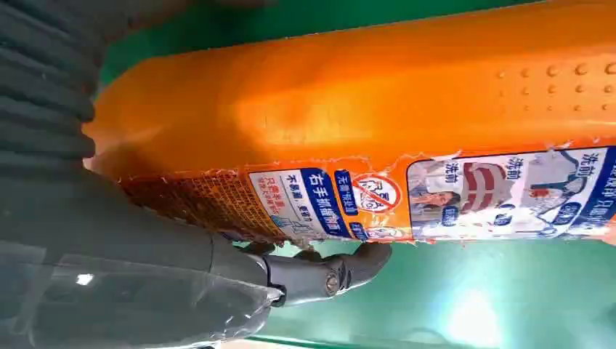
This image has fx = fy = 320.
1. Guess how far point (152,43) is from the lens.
Roughly 14.9 cm.
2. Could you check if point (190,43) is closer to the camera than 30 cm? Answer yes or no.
Yes
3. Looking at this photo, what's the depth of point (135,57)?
Roughly 15.7 cm.
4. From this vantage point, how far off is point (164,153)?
10.2 cm.
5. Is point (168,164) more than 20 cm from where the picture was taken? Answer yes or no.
No
